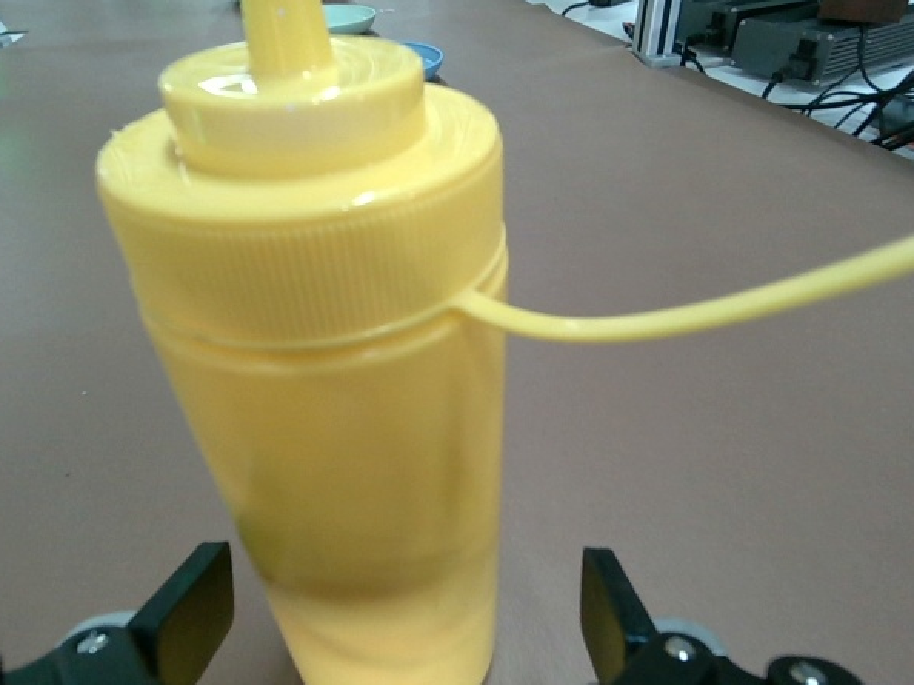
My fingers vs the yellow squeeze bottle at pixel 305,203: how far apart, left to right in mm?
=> 8 to the left
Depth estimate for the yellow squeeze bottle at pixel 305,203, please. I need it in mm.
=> 73
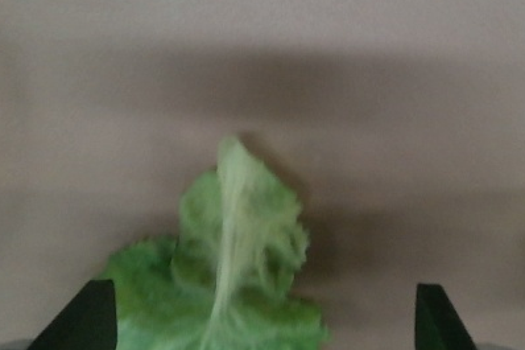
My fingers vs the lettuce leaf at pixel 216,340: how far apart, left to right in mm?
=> 28 to the left
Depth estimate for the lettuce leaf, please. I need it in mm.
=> 233
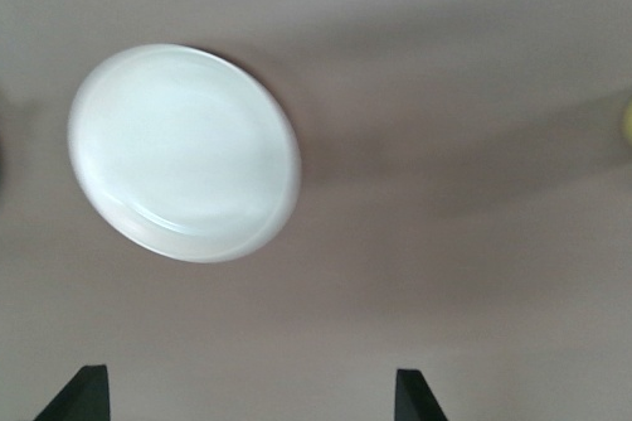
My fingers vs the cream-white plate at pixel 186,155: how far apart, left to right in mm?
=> 79 to the left
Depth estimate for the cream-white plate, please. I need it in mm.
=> 443
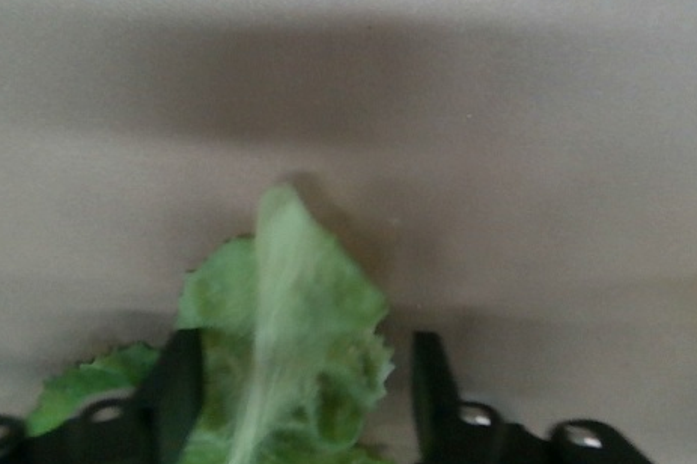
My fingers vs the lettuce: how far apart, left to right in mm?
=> 5 to the left
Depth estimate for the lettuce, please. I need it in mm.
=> 142
